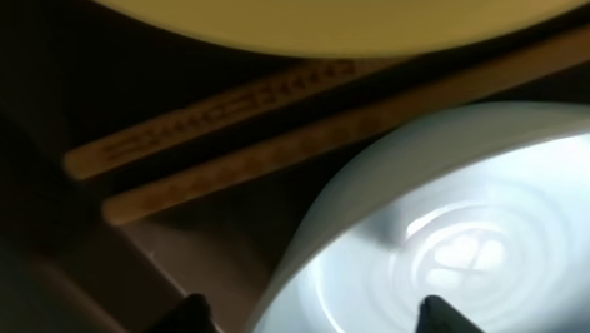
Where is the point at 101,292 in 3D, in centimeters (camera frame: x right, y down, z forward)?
(-5.8, 3.8, 12.3)

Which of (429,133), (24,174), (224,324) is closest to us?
(429,133)

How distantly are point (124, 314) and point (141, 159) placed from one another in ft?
0.18

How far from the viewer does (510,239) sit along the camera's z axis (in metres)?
0.11

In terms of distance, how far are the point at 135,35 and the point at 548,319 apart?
0.14 metres

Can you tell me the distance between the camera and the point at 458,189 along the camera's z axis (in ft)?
0.33

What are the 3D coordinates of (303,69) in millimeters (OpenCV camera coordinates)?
(2, -22, 91)

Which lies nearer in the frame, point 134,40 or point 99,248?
point 134,40

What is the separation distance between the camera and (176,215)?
0.11 meters

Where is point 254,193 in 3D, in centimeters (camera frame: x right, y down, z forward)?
(-1.1, 0.7, 10.7)

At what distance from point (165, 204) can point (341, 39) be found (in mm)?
61

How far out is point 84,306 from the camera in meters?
0.12

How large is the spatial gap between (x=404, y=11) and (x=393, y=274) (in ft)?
0.23

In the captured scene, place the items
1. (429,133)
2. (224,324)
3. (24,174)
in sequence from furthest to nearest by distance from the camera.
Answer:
1. (224,324)
2. (24,174)
3. (429,133)

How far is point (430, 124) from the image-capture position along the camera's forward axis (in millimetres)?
88

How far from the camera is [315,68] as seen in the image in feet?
0.30

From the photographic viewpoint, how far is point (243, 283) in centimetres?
12.0

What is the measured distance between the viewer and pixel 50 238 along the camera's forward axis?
0.377 feet

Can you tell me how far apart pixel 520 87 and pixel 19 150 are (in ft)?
0.41

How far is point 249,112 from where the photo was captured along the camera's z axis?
0.10 meters

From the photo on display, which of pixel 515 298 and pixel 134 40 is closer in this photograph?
pixel 134 40
